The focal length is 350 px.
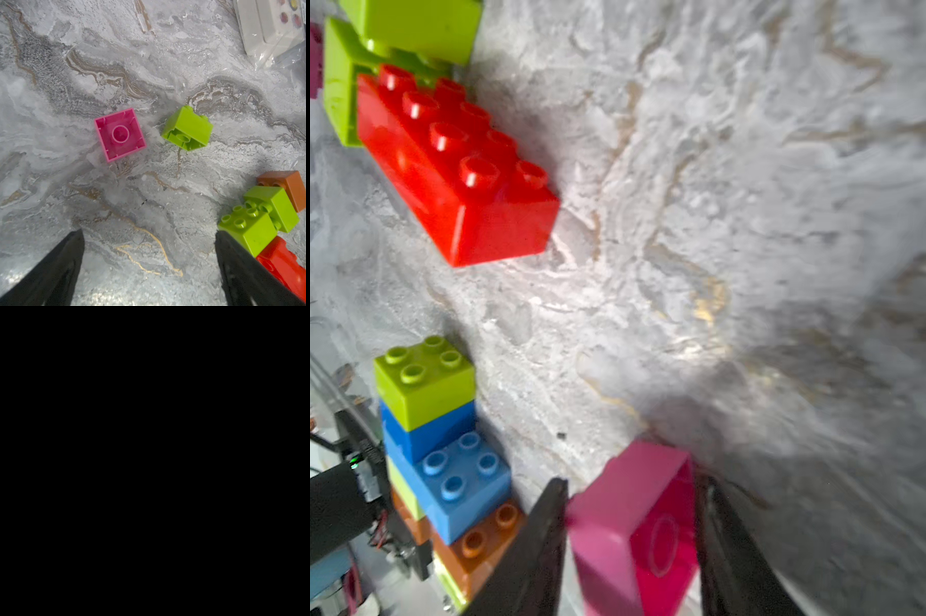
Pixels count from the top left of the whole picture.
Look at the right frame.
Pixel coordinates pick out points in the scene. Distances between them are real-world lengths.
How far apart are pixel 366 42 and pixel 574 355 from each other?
0.11 m

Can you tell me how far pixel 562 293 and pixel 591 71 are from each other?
0.198ft

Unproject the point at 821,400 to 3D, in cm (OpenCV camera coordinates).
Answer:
(4.3, 1.8, 7.0)

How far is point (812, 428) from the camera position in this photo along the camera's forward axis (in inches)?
2.85

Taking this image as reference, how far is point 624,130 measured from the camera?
8.5cm

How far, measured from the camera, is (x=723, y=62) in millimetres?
67

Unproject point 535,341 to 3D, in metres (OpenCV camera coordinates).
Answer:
(-0.031, 0.012, 0.132)

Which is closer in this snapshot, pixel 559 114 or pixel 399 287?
pixel 559 114

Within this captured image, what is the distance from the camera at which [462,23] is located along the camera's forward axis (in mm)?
109

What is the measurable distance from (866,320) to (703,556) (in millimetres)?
67

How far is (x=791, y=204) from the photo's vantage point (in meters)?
0.07

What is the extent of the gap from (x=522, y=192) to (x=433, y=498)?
0.430ft

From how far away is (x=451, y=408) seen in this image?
167 mm

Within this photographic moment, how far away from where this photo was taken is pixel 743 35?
63mm

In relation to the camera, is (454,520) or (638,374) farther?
(454,520)

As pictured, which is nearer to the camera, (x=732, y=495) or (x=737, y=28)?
(x=737, y=28)

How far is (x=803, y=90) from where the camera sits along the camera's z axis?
0.195ft
